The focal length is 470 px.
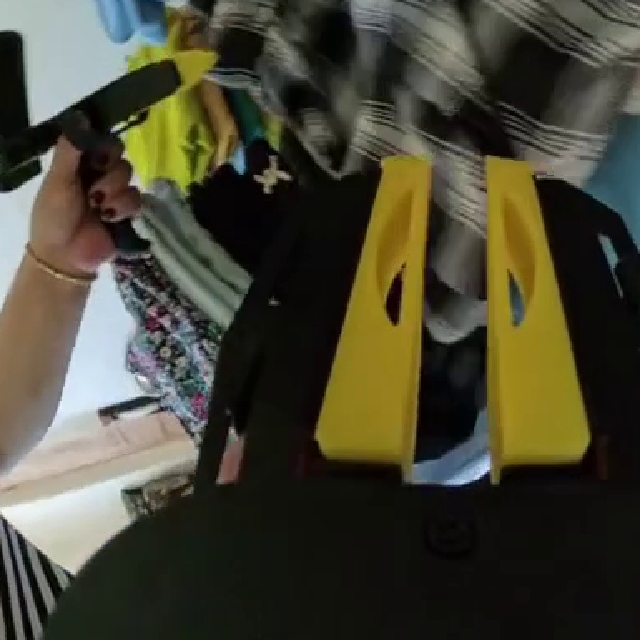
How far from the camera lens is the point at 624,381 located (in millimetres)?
65

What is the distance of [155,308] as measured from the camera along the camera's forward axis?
53.4cm

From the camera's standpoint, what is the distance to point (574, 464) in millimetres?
62

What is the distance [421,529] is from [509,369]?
3.0cm

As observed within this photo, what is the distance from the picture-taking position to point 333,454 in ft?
0.23

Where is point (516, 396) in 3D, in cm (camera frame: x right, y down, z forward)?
(2.9, 1.3, 6.9)

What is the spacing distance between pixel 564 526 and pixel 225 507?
0.04 metres

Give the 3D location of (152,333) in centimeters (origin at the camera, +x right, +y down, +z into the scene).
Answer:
(-20.1, 2.3, 56.4)

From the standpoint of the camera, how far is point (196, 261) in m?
0.50

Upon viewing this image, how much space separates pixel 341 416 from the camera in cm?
7.2

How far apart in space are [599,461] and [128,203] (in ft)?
1.27

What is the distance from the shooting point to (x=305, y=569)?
54mm

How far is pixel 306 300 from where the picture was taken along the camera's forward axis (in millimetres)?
86

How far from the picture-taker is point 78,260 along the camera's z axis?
38.4 centimetres

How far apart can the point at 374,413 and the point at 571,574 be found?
0.04 m

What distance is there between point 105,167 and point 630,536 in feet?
1.31

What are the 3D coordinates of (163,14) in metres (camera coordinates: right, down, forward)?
(-0.229, -0.376, 0.521)
